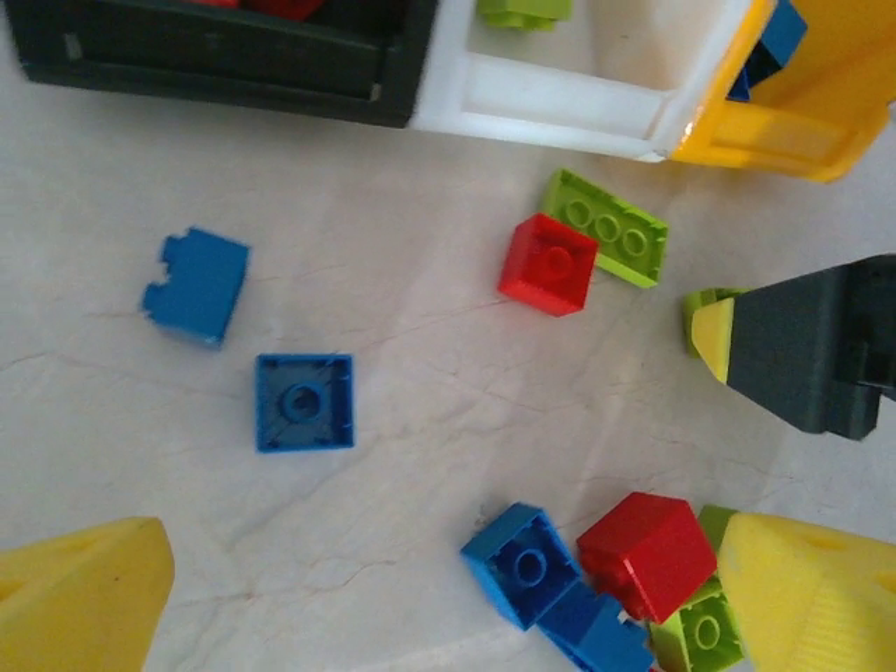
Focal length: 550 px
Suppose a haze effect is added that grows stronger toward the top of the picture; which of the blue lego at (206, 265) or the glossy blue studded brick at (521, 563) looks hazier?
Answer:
the blue lego
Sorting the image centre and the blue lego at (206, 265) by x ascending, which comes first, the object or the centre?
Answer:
the object
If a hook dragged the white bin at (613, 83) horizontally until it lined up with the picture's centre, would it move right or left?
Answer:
left
